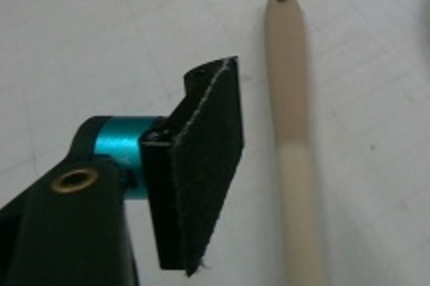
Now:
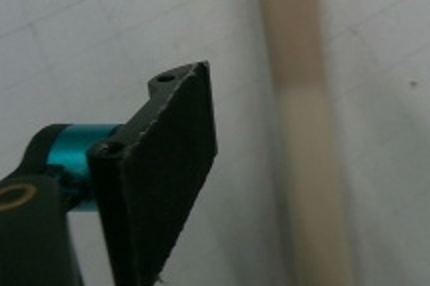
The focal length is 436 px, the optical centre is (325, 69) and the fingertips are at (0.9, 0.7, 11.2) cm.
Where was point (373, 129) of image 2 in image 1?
[343, 176]
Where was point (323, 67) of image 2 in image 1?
[310, 137]
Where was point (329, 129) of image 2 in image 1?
[312, 176]
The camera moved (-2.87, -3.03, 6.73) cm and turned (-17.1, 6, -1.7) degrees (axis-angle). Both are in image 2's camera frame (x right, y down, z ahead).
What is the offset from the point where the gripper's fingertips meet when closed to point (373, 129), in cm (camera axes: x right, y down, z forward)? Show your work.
In image 1: (343, 176)
Lens distortion: small
Corrected for the turn = (343, 176) rotated by (17.1, -6, 1.7) degrees = (296, 44)
Parallax in y = 44 - 129 = -85 px
Pixels from centre = 44 - 69 = -25 px
Depth = (focal length * move down - pixels from centre * move ahead) / parallax = (436 * (-3.03) - (-25) * 6.73) / (-85) = (-1321.08 - (-168.25)) / (-85) = -1152.83 / (-85) = 13.6 cm
Right of the camera = (x - centre x) * depth / focal length = (373 - 325) * 13.6 / 436 = 1.5 cm
Down from the camera = (y - centre y) * depth / focal length = (129 - 69) * 13.6 / 436 = 1.9 cm
Offset = (right, down, depth) - fingertips = (1.5, 1.9, 13.6) - (0.9, 0.7, 11.2) = (0.6, 1.2, 2.4) cm
Between the fingers? no
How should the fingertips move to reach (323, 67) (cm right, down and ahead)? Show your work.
In image 1: (310, 137)
Lens distortion: small
Corrected for the turn = (310, 137) rotated by (17.1, -6, 1.7) degrees = (264, 5)
Parallax in y = 5 - 67 = -62 px
Pixels from centre = 5 - 69 = -64 px
Depth = (focal length * move down - pixels from centre * move ahead) / parallax = (436 * (-3.03) - (-64) * 6.73) / (-62) = (-1321.08 - (-430.72)) / (-62) = -890.36 / (-62) = 14.4 cm
Right of the camera = (x - centre x) * depth / focal length = (323 - 325) * 14.4 / 436 = -0.1 cm
Down from the camera = (y - centre y) * depth / focal length = (67 - 69) * 14.4 / 436 = -0.1 cm
Offset = (right, down, depth) - fingertips = (-0.1, -0.1, 14.4) - (0.9, 0.7, 11.2) = (-1.0, -0.8, 3.2) cm
Between the fingers? no
